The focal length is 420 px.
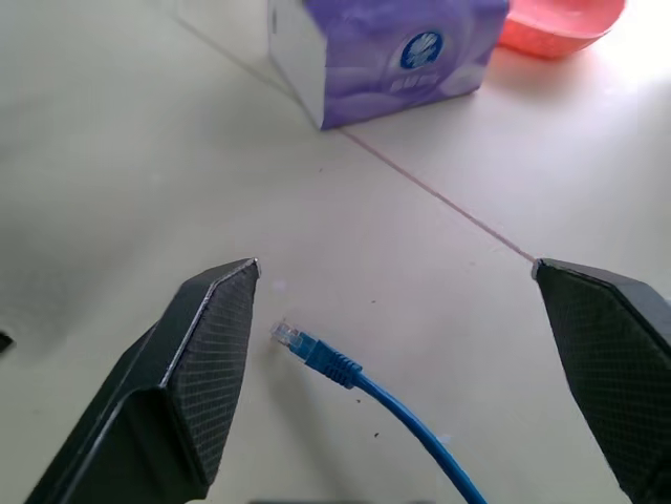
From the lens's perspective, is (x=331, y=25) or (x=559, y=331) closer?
(x=559, y=331)

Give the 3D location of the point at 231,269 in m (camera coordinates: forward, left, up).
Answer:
(0.088, 0.021, -0.004)

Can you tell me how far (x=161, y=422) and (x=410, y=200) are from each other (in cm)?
18.4

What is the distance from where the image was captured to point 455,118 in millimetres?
266

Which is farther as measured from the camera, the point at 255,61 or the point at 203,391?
the point at 255,61

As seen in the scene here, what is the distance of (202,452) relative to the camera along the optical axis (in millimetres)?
65

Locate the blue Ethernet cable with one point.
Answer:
[388, 404]

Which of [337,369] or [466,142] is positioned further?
[466,142]

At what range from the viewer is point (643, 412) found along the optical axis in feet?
0.210

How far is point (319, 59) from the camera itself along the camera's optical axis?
219mm

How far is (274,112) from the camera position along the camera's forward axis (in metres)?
0.252

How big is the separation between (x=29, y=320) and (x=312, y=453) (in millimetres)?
123

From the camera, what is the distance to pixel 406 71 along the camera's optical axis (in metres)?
0.242

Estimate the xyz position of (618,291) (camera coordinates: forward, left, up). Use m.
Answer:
(0.073, -0.051, -0.007)

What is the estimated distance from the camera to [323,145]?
0.240m

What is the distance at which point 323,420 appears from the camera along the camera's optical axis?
0.151 metres

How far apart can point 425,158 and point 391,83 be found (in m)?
0.048
